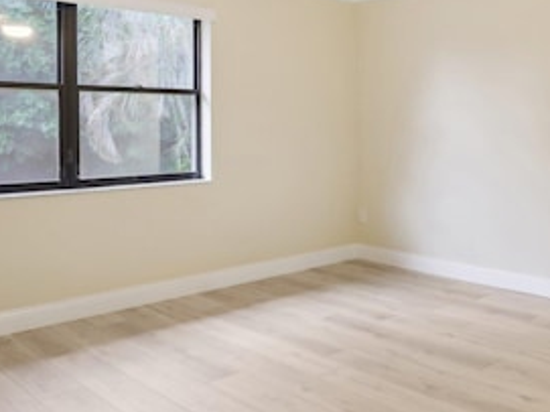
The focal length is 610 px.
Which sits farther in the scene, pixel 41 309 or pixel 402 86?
pixel 402 86

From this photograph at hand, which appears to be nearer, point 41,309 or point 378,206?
point 41,309

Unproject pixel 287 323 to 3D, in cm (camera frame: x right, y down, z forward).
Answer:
(11, 72, 398)

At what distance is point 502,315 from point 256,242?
2.06 metres

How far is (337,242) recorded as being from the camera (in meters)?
5.58

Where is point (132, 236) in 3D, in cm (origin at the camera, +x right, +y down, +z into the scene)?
(-92, 18, 452)

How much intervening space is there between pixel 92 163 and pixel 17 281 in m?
0.84

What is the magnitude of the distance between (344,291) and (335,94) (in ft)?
5.95

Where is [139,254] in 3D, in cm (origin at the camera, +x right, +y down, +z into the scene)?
(-89, 31, 456)

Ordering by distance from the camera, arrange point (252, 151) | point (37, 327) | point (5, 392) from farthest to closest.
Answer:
point (252, 151) → point (37, 327) → point (5, 392)

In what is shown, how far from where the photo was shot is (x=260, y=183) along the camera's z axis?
16.5 feet

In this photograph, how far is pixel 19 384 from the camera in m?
3.34

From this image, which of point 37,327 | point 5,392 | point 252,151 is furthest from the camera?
point 252,151

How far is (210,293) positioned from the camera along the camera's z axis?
188 inches

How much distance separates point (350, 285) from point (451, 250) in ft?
2.86

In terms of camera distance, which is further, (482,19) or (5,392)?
(482,19)

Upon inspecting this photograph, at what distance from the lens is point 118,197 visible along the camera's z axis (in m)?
4.43

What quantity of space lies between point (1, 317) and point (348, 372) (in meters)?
2.15

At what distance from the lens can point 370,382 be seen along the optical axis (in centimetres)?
303

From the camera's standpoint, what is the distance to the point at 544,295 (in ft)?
13.7

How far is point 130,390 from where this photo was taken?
317 cm

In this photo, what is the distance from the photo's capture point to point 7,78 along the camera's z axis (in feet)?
13.3

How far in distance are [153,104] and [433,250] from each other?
2475 millimetres
